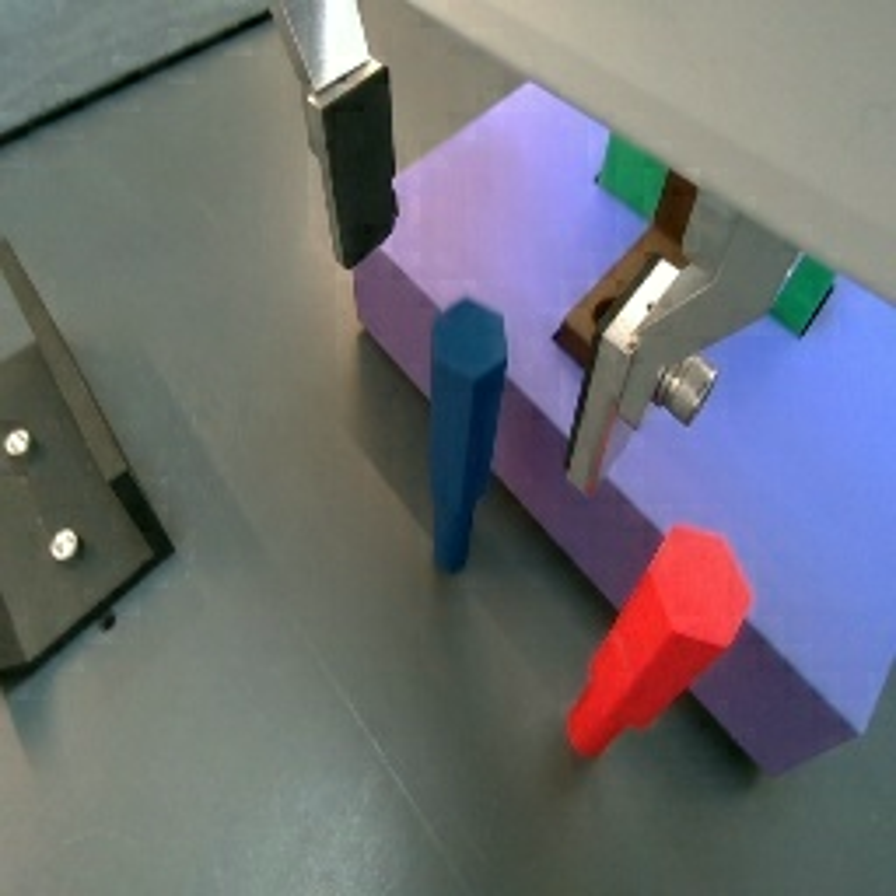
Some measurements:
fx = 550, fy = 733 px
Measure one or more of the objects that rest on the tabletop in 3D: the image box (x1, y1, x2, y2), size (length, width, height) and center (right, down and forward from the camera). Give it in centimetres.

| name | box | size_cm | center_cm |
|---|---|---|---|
| red hexagonal peg | [567, 525, 752, 756] | [2.1, 2.0, 9.9] | [5.3, 5.1, 16.1] |

